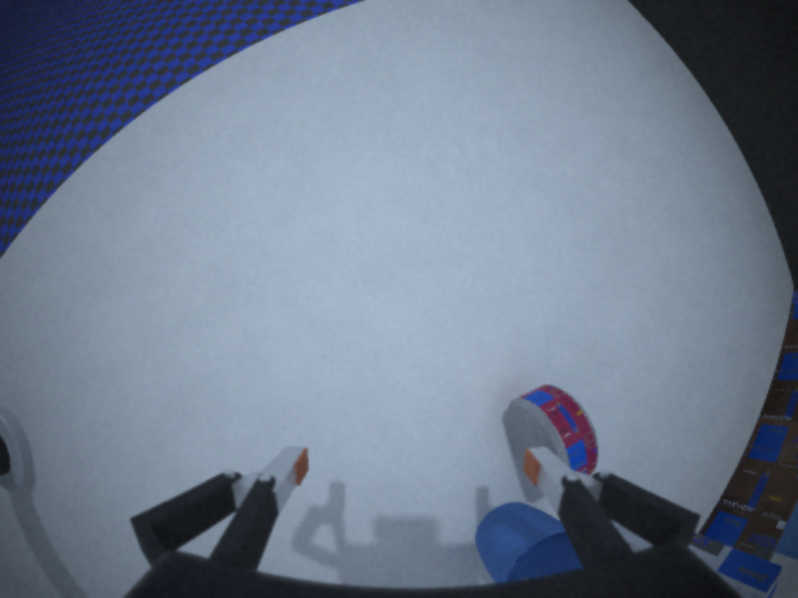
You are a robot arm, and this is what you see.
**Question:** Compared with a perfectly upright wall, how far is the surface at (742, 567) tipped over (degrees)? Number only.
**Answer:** 0

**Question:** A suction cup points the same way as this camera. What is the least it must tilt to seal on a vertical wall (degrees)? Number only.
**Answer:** 77

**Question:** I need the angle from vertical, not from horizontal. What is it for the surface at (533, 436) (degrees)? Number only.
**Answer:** 0

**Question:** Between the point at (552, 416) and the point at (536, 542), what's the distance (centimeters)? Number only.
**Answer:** 9.7

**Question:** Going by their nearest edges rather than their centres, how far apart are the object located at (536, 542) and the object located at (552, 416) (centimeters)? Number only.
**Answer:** 2.2

